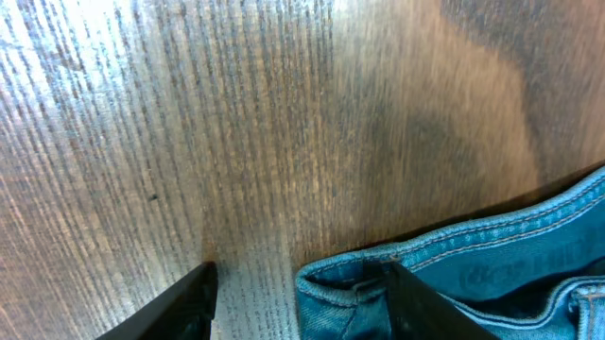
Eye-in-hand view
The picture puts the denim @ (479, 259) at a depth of 10.1 cm.
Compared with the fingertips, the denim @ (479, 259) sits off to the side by 6.0 cm right.
